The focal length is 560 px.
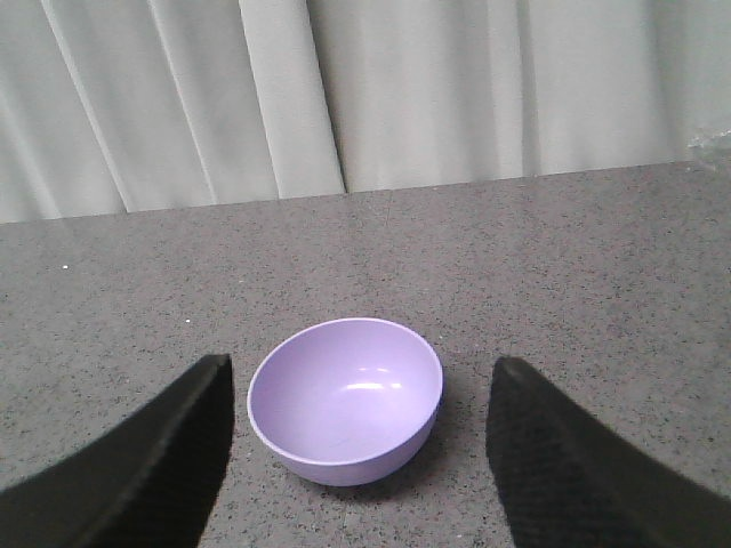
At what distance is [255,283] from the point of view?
2.030 feet

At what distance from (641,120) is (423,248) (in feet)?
1.045

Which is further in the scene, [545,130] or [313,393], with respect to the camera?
[545,130]

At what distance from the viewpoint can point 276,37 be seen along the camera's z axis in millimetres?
671

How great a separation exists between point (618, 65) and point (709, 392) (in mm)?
410

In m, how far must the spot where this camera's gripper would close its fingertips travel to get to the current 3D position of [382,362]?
0.319

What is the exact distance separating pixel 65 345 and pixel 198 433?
0.557 metres

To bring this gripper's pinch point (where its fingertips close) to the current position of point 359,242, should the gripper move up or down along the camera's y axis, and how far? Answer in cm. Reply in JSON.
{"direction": "up", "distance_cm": 4.9}

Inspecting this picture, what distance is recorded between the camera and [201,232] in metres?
0.743

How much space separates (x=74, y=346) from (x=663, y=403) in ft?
1.731

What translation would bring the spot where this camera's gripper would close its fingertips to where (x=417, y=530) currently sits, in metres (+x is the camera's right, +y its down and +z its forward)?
(0.033, 0.137, 0.232)

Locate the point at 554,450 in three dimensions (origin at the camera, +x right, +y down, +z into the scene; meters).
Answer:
(0.029, 0.029, 0.087)

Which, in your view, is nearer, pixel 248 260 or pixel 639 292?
pixel 639 292

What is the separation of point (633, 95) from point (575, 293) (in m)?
0.301

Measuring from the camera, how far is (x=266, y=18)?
66.3 centimetres

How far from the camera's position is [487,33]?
0.665 meters

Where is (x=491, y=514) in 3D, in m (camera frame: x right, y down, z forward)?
(0.079, 0.158, 0.354)

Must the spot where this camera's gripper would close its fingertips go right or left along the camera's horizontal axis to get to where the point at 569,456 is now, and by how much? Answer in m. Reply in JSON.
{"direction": "right", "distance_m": 0.029}

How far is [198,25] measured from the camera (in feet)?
2.238

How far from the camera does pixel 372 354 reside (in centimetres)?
43.7

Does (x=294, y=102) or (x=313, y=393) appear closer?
(x=313, y=393)

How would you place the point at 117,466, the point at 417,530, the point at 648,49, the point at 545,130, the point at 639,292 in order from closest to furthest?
the point at 117,466 < the point at 417,530 < the point at 639,292 < the point at 648,49 < the point at 545,130

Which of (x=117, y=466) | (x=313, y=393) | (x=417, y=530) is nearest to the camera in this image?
(x=117, y=466)

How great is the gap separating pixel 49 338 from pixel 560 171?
62.7 cm

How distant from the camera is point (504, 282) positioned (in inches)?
21.74

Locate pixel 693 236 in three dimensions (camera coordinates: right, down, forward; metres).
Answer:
(0.328, -0.023, 0.568)

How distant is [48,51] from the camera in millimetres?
720
